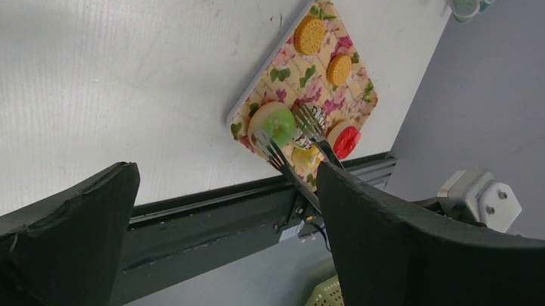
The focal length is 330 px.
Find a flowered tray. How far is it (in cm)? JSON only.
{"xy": [289, 82], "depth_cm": 44.7}
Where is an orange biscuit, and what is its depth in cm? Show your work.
Location: (311, 29)
Endpoints: (302, 54), (315, 17)
Span in pixels = √((315 - 302)² + (54 - 17)²) = 39 px
Physical span ≈ 4.7 cm
Distance = focal length · physical span / span in pixels = 330 · 4.7 / 39 = 39.8 cm
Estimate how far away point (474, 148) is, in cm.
71.5
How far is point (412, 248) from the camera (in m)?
0.071
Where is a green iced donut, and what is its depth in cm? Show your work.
Location: (274, 120)
Endpoints: (270, 134), (282, 103)
Span in pixels = √((282 - 270)² + (134 - 103)²) = 33 px
Physical span ≈ 4.4 cm
Distance = focal length · physical span / span in pixels = 330 · 4.4 / 33 = 44.0 cm
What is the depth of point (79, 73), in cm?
28.1
